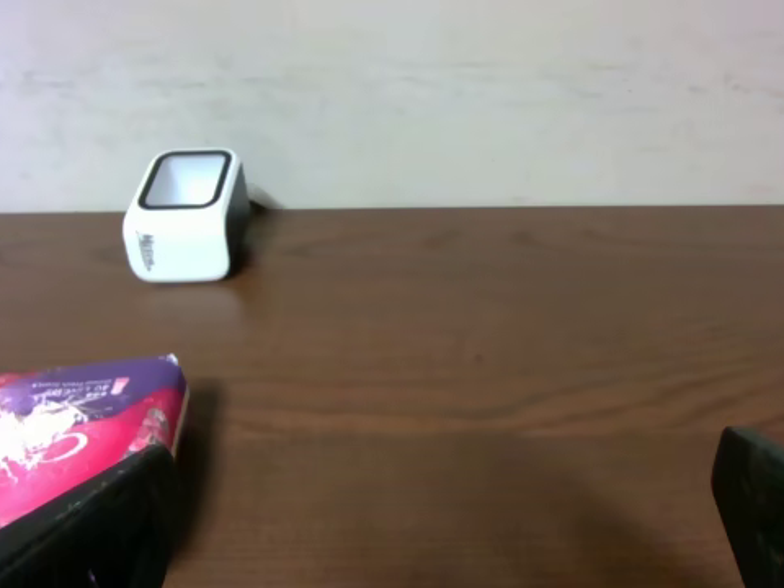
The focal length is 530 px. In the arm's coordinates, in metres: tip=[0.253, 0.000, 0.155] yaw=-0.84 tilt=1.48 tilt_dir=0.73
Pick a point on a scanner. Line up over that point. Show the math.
Scanner: at (187, 216)
Spot straight below the gripper: below the picture
Gap right in the picture ~ -0.210 m
Gap up in the picture ~ 0.345 m
Picture right, in the arm's axes = (cos(yaw), sin(yaw)) = (cos(-0.84), sin(-0.84)) = (0.667, -0.745)
Picture up, in the arm's axes = (-sin(yaw), cos(yaw)) = (0.745, 0.667)
Move = gap right * picture right + gap up * picture up = -0.210 * (0.667, -0.745) + 0.345 * (0.745, 0.667) = (0.117, 0.387) m
Goal = tip + move = (0.253, 0.000) + (0.117, 0.387) = (0.370, 0.387) m
Length of the move = sqrt(0.117**2 + 0.387**2) = 0.404 m
Already lined up (within 0.02 m)? 0.404 >= 0.02, so no
